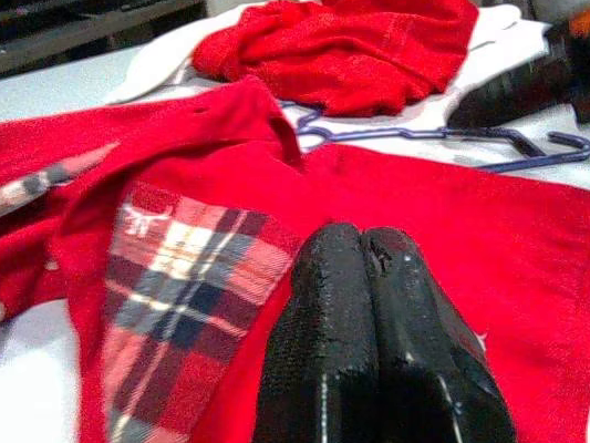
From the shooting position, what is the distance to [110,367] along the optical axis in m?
0.163

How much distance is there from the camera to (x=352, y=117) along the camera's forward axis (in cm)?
38.1

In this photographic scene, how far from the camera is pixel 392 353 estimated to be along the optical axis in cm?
6.0

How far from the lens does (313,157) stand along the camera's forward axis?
0.946ft

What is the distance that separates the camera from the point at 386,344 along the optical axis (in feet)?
0.200

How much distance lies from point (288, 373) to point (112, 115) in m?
0.248

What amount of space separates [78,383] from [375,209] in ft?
0.532

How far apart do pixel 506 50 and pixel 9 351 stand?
513 millimetres

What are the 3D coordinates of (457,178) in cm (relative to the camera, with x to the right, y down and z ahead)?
(9.1, -2.4, 24.5)

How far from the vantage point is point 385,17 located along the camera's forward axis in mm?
411

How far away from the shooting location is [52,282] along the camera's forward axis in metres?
0.241

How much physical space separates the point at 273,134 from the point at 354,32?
0.210 meters

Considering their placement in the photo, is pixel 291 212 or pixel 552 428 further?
pixel 291 212

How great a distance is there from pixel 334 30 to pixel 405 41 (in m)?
0.066

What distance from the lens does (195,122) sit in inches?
8.67

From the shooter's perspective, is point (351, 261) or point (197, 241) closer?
point (351, 261)

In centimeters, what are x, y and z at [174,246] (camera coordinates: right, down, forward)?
(-4.9, 1.0, 18.6)

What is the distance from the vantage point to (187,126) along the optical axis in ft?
0.720

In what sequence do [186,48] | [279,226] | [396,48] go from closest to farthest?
1. [279,226]
2. [396,48]
3. [186,48]

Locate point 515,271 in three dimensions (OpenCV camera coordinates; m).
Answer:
(0.097, 0.022, 0.192)

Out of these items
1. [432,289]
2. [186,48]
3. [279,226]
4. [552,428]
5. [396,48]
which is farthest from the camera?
[186,48]

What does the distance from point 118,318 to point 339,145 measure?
177mm
